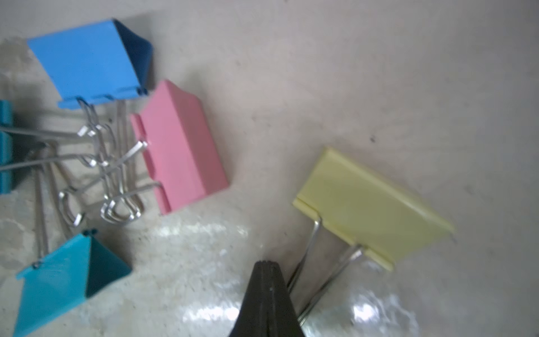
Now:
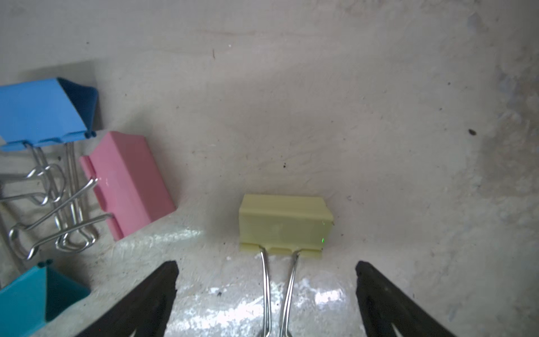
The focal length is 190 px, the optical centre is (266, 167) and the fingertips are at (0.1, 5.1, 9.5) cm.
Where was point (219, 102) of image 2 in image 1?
[289, 56]
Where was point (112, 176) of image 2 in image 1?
[164, 139]
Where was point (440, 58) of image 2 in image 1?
out of view
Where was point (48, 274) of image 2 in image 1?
[92, 244]
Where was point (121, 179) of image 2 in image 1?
[174, 141]
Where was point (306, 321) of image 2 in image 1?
out of view
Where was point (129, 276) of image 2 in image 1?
[173, 259]
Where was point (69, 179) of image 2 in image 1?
[118, 144]
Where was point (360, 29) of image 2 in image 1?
out of view
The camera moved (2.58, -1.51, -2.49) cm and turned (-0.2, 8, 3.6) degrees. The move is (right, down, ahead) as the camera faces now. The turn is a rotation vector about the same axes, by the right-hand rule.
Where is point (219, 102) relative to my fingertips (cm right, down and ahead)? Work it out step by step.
In image 1: (289, 56)
Lens distortion: small
Corrected for the turn = (289, 56) rotated by (0.2, -8, -3.6) degrees = (255, 55)
Shift in y = 55 - 102 = -47 px
Pixels from centre = 55 - 167 = -112 px
Depth = (focal length × move down - pixels from centre × move ahead) / shift = (190 × (-1.51) - (-112) × (-2.49)) / (-47) = (-286.9 - 278.88) / (-47) = -565.78 / (-47) = 12.0 cm
Right of the camera ≈ -3.0 cm
Down from the camera ≈ -3.8 cm
From the fingertips = (right, down, depth) - fingertips = (-3.0, -3.8, 12.0) - (0.1, 5.1, 9.5) = (-3.1, -8.9, 2.5) cm
Is that point where the fingertips would close? no
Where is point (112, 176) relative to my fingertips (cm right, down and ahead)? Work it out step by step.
In image 1: (164, 139)
Lens distortion: small
Corrected for the turn = (164, 139) rotated by (0.2, -8, -3.6) degrees = (125, 144)
Shift in y = 144 - 176 = -32 px
Pixels from centre = 144 - 167 = -23 px
Depth = (focal length × move down - pixels from centre × move ahead) / shift = (190 × (-1.51) - (-23) × (-2.49)) / (-32) = (-286.9 - 57.27) / (-32) = -344.17 / (-32) = 10.8 cm
Right of the camera = (x - centre x) × depth / focal length = (112 - 266) × 10.8 / 190 = -8.8 cm
Down from the camera = (y - centre y) × depth / focal length = (176 - 167) × 10.8 / 190 = 0.5 cm
From the fingertips = (right, down, depth) - fingertips = (-8.8, 0.5, 10.8) - (0.1, 5.1, 9.5) = (-8.9, -4.6, 1.3) cm
Is that point where the fingertips would close? no
